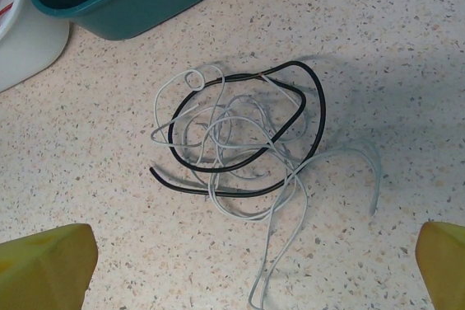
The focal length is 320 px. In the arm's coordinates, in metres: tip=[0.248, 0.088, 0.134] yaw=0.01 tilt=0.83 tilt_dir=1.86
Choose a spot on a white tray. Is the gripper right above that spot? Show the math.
White tray: pixel (27, 55)
Where the gripper would land: (311, 235)
Gap right in the image ≈ -0.239 m
Gap up in the image ≈ 0.154 m
Image right, in the arm's axes = (cos(yaw), sin(yaw)) = (cos(0.01), sin(0.01)) = (1.000, 0.010)
Image up, in the arm's axes = (-sin(yaw), cos(yaw)) = (-0.010, 1.000)
Move = gap right * image right + gap up * image up = -0.239 * (1.000, 0.010) + 0.154 * (-0.010, 1.000) = (-0.241, 0.152) m
Target = tip + move = (0.248, 0.088) + (-0.241, 0.152) = (0.007, 0.240) m
Length of the move = sqrt((-0.241)^2 + 0.152^2) = 0.285 m
Lined up (within 0.02 m)? 0.285 >= 0.02, so no
